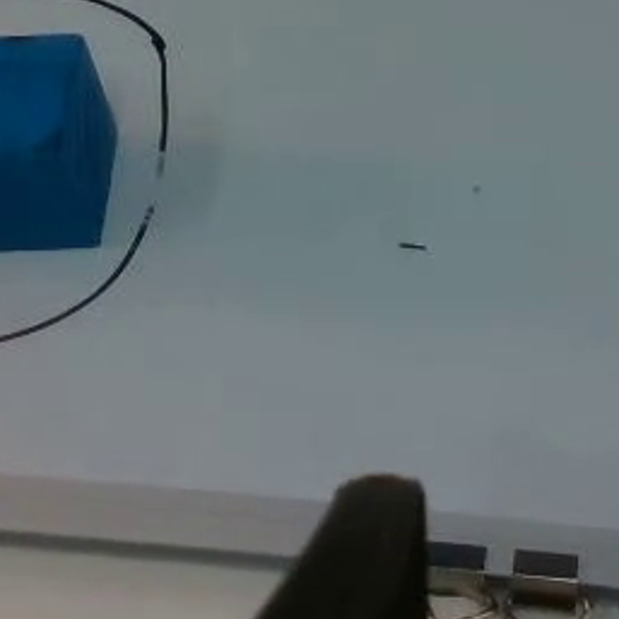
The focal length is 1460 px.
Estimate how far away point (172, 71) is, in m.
0.519
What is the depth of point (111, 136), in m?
0.490
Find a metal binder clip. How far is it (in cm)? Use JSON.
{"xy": [543, 586], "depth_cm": 39.2}
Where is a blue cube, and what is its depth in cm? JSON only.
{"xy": [6, 140], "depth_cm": 43.2}
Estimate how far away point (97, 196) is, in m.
0.472
